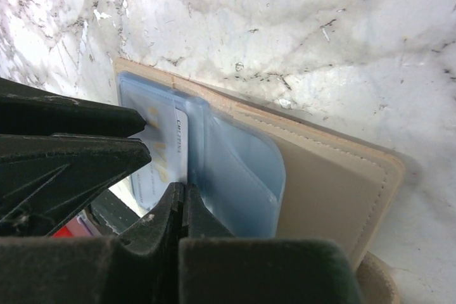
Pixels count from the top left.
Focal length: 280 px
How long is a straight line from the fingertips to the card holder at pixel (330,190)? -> 7.6 centimetres
